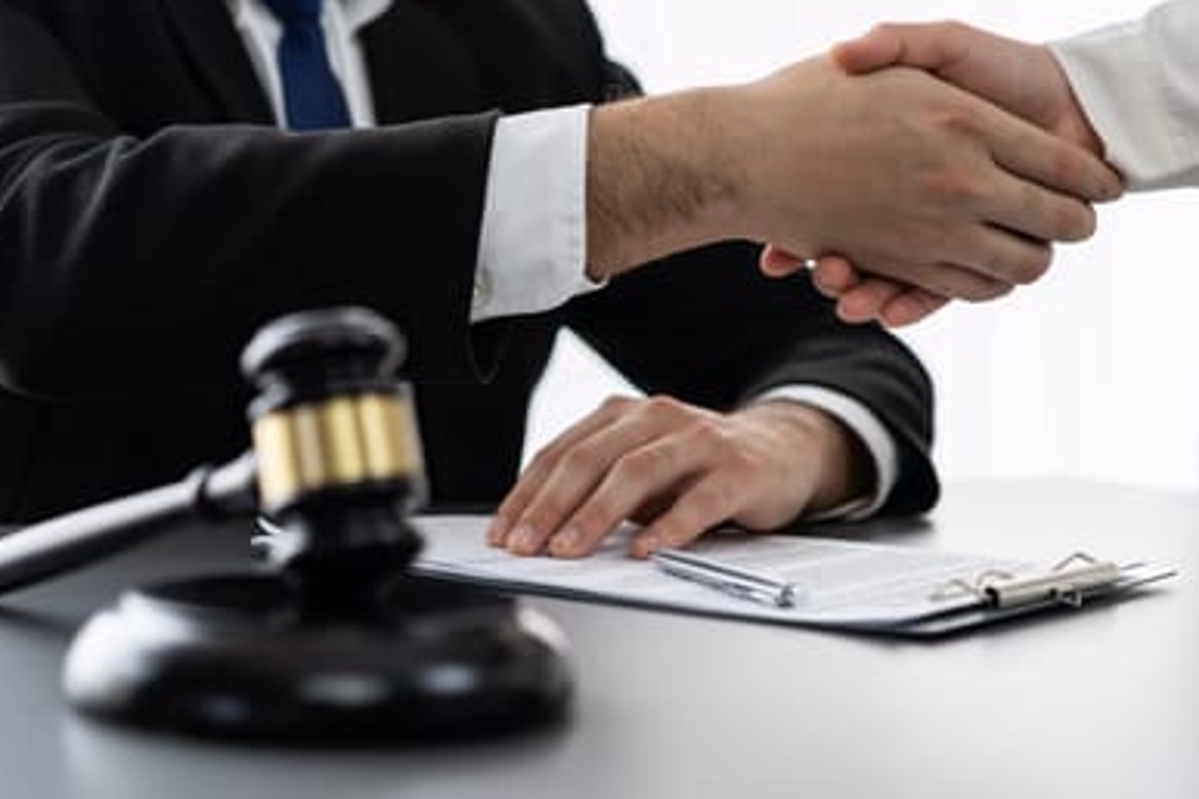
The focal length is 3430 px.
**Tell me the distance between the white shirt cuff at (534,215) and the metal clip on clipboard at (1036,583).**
It comes to 0.35 m.

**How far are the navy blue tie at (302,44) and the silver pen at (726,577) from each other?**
Close to 0.81 m.

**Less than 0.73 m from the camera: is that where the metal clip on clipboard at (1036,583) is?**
no

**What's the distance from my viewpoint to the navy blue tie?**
Approximately 2.10 m.

